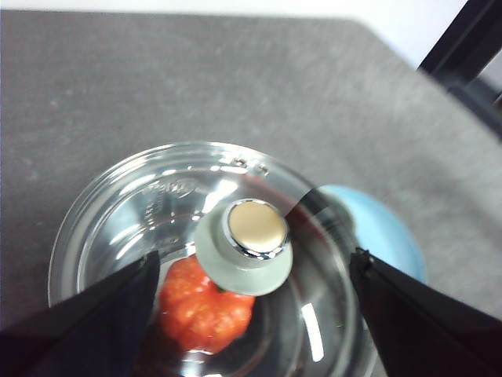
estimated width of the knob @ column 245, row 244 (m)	0.043
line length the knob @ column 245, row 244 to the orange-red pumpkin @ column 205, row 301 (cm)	8.0
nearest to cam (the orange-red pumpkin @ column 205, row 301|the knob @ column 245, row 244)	knob
